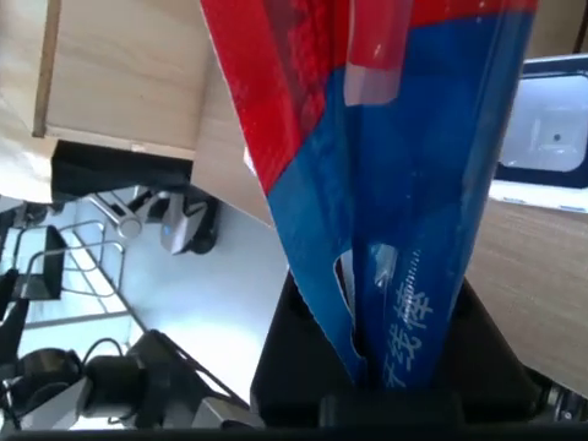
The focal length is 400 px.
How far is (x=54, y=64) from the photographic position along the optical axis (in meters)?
0.650

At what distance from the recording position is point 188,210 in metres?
1.947

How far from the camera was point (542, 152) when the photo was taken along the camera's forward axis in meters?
0.284

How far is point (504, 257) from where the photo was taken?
36.0cm

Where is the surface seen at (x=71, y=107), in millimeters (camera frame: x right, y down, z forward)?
(-361, -185, 683)

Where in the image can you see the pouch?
[425,159]

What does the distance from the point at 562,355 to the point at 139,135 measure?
28.63 inches

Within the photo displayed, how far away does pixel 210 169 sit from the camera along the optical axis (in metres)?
0.784

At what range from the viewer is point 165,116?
0.773 m

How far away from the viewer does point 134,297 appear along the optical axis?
2781mm

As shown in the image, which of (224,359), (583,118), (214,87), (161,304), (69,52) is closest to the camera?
(583,118)

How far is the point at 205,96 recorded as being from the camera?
0.797m

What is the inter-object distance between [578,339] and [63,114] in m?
0.763

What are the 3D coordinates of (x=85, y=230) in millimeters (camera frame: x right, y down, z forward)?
(-1507, 77, 3033)

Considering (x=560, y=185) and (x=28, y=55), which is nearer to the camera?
(x=560, y=185)

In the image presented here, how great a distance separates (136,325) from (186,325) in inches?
26.43

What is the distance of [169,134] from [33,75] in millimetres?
225

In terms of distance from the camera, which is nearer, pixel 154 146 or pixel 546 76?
pixel 546 76
